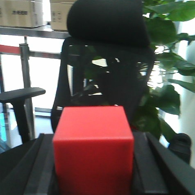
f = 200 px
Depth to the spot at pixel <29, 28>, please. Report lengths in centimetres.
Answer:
129.6
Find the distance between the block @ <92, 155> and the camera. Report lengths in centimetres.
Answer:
8.9
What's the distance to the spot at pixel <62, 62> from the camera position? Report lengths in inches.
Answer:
39.2
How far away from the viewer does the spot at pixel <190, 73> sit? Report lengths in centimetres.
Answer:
119.2
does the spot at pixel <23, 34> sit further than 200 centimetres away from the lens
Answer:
no
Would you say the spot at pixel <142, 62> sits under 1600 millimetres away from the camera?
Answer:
yes
